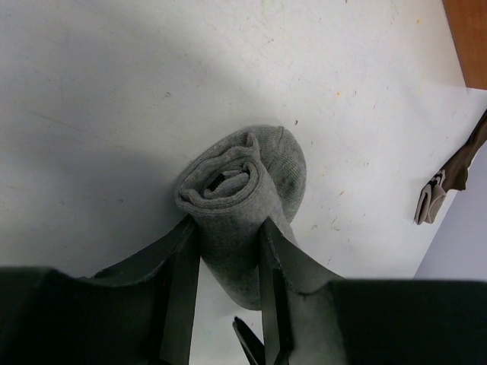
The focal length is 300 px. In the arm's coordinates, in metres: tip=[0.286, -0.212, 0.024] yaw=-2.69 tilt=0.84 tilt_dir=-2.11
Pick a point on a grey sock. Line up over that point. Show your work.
Grey sock: at (247, 180)
Spot straight below the gripper: (210, 207)
Offset right in the picture ≈ 0.003 m
Offset up in the picture ≈ 0.023 m
Picture right, in the arm's axes = (cos(yaw), sin(yaw)) = (cos(-2.69), sin(-2.69)) = (-0.900, -0.436)
Picture up, in the arm's axes = (-sin(yaw), cos(yaw)) = (0.436, -0.900)
Move = offset right × picture right + offset up × picture up = 0.003 × (-0.900, -0.436) + 0.023 × (0.436, -0.900) = (0.007, -0.022) m
New position = tip + move = (0.286, -0.212) + (0.007, -0.022) = (0.293, -0.234) m
Length of the move = √(0.007² + (-0.022)²) = 0.023 m
Lined up to begin with (within 0.02 m)? 0.023 ≥ 0.02, so no
